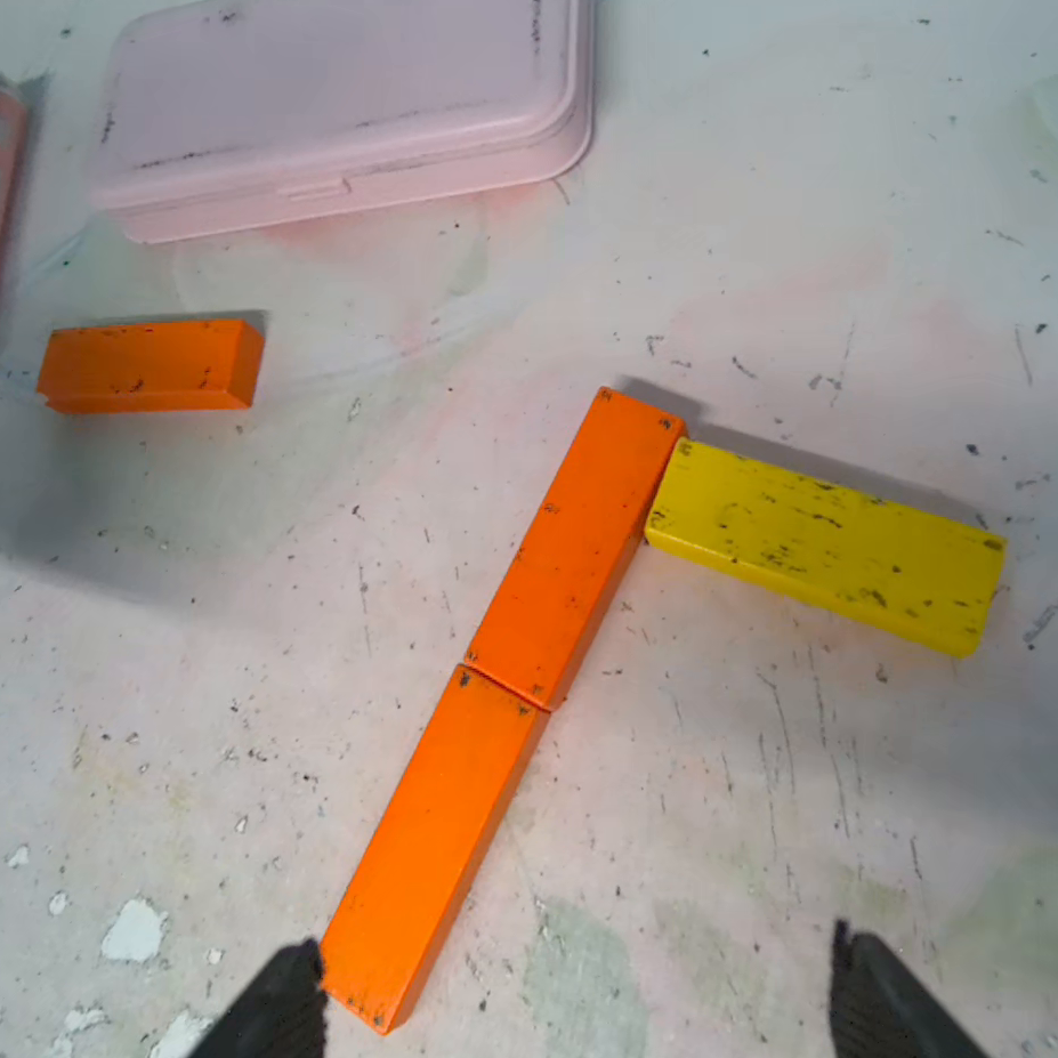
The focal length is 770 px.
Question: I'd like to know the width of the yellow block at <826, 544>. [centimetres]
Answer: 3.2 centimetres

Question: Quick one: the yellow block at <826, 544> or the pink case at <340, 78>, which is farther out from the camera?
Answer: The pink case

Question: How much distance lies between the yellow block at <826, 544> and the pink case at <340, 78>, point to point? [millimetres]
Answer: 227 millimetres

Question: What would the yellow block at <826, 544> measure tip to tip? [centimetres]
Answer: 9.0 centimetres

